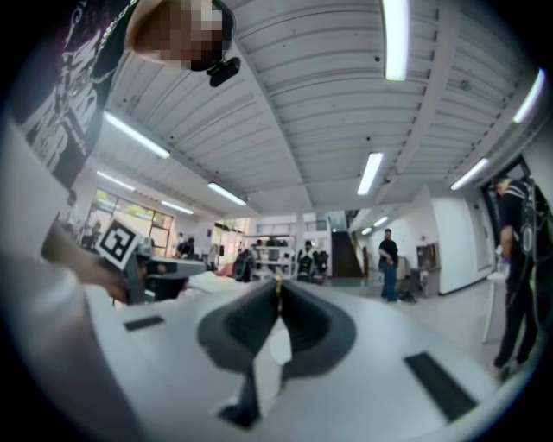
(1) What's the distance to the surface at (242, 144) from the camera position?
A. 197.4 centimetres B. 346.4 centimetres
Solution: A
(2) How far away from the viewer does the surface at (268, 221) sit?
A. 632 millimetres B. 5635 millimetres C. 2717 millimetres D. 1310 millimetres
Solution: B
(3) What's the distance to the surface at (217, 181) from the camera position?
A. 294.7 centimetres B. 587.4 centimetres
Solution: A
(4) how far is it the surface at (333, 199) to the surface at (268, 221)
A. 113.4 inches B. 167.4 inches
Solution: A
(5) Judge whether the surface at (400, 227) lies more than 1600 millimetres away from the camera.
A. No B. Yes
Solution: B
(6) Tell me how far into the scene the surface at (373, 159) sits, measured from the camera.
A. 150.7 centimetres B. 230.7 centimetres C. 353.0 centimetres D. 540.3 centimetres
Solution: A
